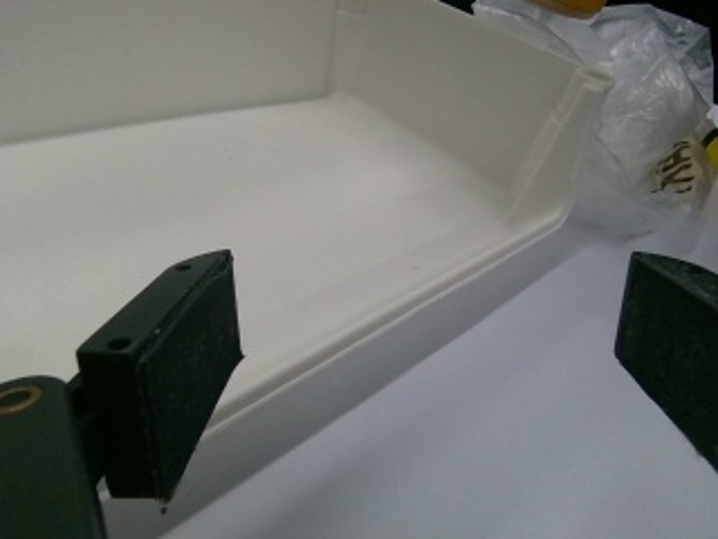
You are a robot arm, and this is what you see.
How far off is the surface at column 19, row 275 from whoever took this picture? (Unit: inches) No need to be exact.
7 inches.
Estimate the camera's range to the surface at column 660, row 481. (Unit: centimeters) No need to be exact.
16 centimeters.
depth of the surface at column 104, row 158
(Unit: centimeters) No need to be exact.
24 centimeters.
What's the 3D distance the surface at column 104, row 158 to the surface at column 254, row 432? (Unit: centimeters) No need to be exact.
17 centimeters.
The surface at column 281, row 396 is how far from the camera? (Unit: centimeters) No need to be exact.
16 centimeters.
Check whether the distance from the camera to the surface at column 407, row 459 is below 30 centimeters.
Yes.
